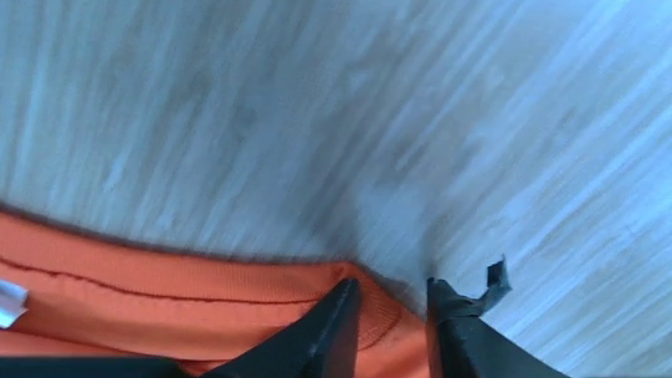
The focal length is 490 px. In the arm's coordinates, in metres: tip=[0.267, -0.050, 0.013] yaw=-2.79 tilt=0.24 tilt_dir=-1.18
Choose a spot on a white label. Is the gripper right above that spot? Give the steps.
White label: at (13, 295)
Going straight down, the gripper lands at: (390, 280)
Gap right in the image ≈ -0.115 m
Gap up in the image ≈ 0.001 m
Image right, in the arm's axes = (cos(yaw), sin(yaw)) = (cos(-2.79), sin(-2.79)) = (-0.939, -0.344)
Image up, in the arm's axes = (-sin(yaw), cos(yaw)) = (0.344, -0.939)
Move = gap right × image right + gap up × image up = -0.115 × (-0.939, -0.344) + 0.001 × (0.344, -0.939) = (0.108, 0.039) m
Goal = tip + move = (0.267, -0.050) + (0.108, 0.039) = (0.375, -0.011) m
Length of the move = √(0.108² + 0.039²) = 0.115 m
Lined up (within 0.02 m)? 0.115 ≥ 0.02, so no
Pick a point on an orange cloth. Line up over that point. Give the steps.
Orange cloth: at (103, 300)
Going straight down, the gripper lands at: (390, 280)
Gap right in the image ≈ -0.088 m
Gap up in the image ≈ -0.003 m
Image right, in the arm's axes = (cos(yaw), sin(yaw)) = (cos(-2.79), sin(-2.79)) = (-0.939, -0.344)
Image up, in the arm's axes = (-sin(yaw), cos(yaw)) = (0.344, -0.939)
Move = gap right × image right + gap up × image up = -0.088 × (-0.939, -0.344) + (-0.003) × (0.344, -0.939) = (0.082, 0.033) m
Goal = tip + move = (0.267, -0.050) + (0.082, 0.033) = (0.349, -0.017) m
Length of the move = √(0.082² + 0.033²) = 0.088 m
Lined up before moving (within 0.02 m)? 0.088 ≥ 0.02, so no
